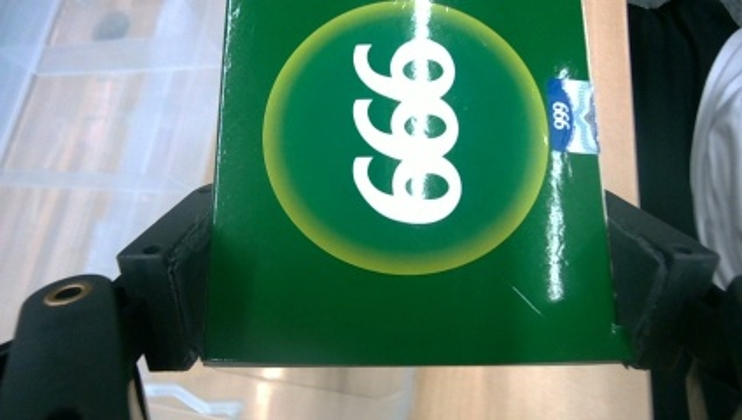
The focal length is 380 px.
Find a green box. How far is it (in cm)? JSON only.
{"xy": [410, 240], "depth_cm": 7.6}
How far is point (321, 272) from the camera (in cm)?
7.5
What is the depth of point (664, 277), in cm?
6.6
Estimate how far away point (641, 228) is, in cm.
7.4
